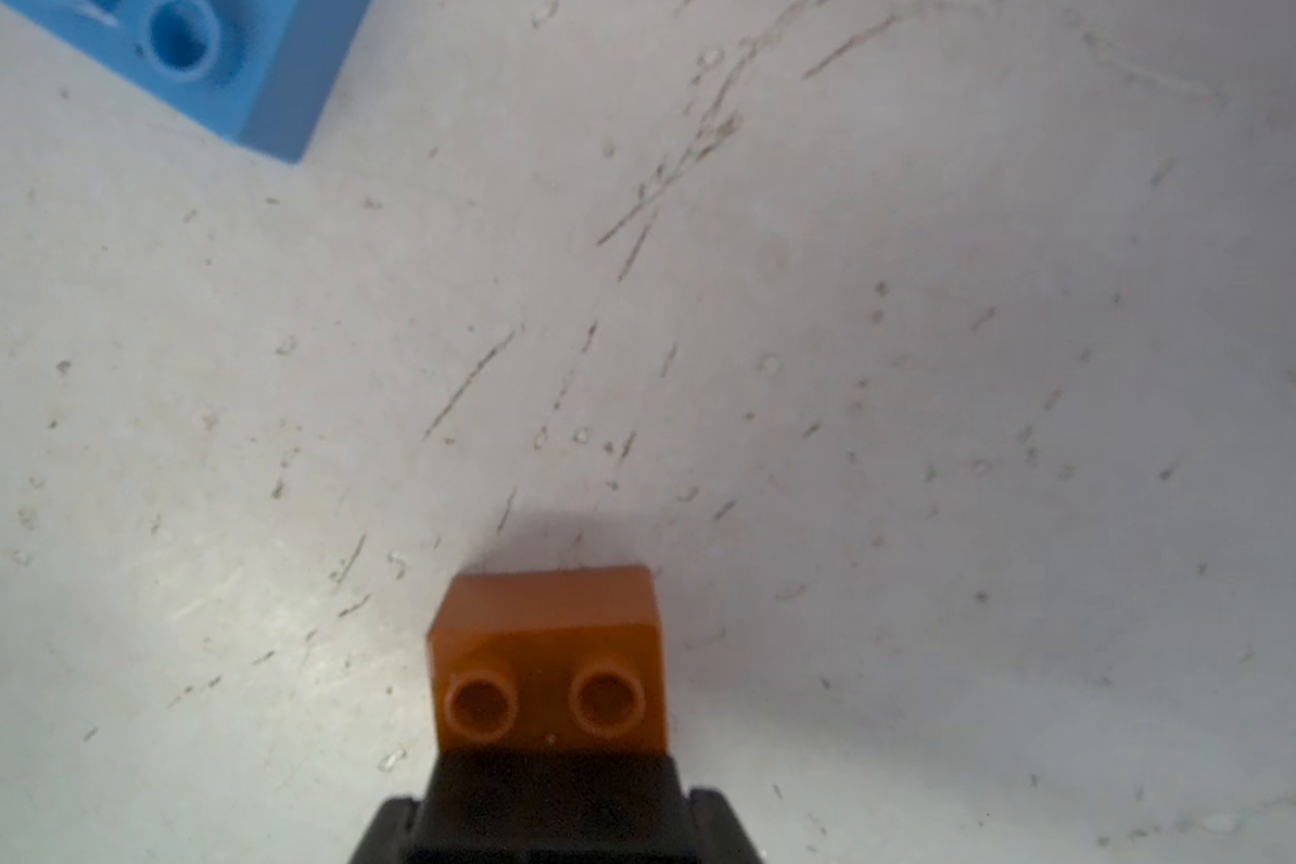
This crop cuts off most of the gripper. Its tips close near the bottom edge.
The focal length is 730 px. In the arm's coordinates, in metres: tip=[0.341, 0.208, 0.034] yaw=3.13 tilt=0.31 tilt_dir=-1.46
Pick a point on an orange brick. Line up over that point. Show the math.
Orange brick: at (541, 640)
Where the gripper would land: (551, 838)
Offset right in the image ≈ -0.002 m
Offset up in the image ≈ 0.023 m
Image right, in the arm's axes = (cos(yaw), sin(yaw)) = (cos(3.13), sin(3.13)) = (-1.000, 0.012)
Image up, in the arm's axes = (-sin(yaw), cos(yaw)) = (-0.012, -1.000)
Move = offset right · image right + offset up · image up = -0.002 · (-1.000, 0.012) + 0.023 · (-0.012, -1.000) = (0.002, -0.023) m
Target = tip + move = (0.341, 0.208) + (0.002, -0.023) = (0.343, 0.185) m
Distance to move = √(0.002² + (-0.023)²) = 0.023 m
Lined up already (within 0.02 m)? 0.023 ≥ 0.02, so no
